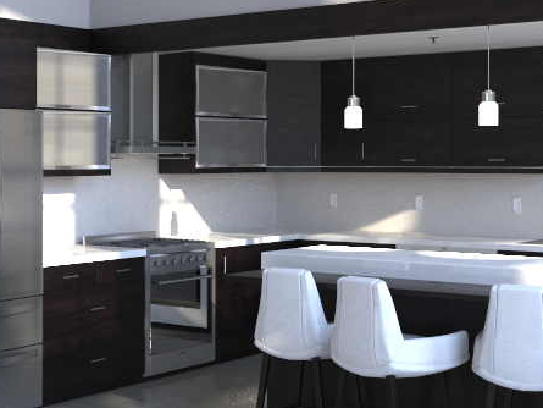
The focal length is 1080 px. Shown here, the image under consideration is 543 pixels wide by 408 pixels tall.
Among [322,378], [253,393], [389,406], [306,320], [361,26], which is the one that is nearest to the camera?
[389,406]

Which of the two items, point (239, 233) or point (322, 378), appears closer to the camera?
point (322, 378)

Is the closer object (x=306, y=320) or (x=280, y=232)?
(x=306, y=320)

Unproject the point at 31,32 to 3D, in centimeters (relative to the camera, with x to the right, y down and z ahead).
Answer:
(-160, -114, 709)

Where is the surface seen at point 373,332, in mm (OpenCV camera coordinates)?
(451, 566, 4848)

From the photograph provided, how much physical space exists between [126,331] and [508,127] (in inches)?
123

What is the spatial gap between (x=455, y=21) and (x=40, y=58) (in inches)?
102

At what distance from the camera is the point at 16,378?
6228mm

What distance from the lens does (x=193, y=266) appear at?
24.8 feet

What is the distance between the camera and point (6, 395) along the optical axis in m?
6.17

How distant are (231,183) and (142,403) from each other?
2792mm

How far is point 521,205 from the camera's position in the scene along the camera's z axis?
8226 mm

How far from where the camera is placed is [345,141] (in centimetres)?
870

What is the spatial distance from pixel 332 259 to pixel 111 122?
98.7 inches

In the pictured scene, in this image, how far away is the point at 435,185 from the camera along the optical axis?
28.3 ft

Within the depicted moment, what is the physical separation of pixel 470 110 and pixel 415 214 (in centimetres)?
107

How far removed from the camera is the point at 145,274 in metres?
7.14

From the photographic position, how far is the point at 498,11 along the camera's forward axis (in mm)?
5773

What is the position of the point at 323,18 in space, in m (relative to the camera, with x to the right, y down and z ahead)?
(0.31, -1.10, 6.41)

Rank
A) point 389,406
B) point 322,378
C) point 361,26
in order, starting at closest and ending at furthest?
1. point 389,406
2. point 322,378
3. point 361,26

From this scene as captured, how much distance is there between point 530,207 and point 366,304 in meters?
3.66

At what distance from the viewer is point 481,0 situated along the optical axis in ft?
19.1
